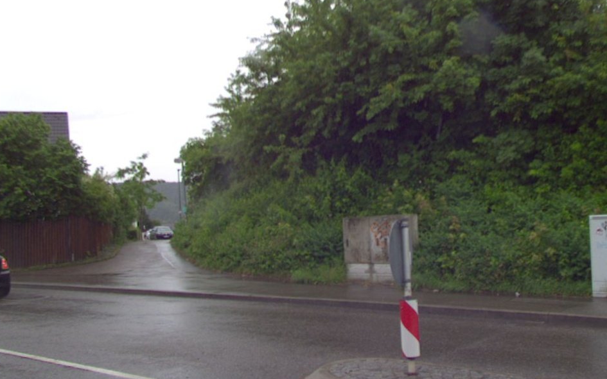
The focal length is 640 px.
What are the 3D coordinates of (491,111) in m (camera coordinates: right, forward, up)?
(4.79, 16.34, 1.91)

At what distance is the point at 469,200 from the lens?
1538 cm

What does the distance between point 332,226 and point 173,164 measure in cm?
1373

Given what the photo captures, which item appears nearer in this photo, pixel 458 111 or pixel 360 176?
pixel 458 111

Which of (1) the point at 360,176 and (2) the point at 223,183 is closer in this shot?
(1) the point at 360,176

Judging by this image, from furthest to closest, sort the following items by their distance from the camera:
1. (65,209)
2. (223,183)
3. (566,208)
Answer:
(223,183) > (65,209) > (566,208)

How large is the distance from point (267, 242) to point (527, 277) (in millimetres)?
7592

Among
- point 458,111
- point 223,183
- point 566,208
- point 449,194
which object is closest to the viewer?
point 566,208

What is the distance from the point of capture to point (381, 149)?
735 inches

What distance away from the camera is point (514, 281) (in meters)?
12.9

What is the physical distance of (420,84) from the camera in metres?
16.5

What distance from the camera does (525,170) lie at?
51.8 ft

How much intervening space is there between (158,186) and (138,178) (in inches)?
64.3

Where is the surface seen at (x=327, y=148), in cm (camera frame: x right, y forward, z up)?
(76, 2005, 124)

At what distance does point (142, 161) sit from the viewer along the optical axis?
48.0 m

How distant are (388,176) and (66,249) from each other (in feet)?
41.2

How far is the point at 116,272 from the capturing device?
21350 millimetres

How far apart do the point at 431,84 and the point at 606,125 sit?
4.15 m

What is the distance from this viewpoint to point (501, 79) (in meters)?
15.7

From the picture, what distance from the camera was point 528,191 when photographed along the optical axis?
15.2 m

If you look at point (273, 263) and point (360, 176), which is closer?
point (273, 263)

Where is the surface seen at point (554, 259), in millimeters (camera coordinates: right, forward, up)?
(5024, 12705, -1359)

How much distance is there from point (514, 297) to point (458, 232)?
7.23 feet
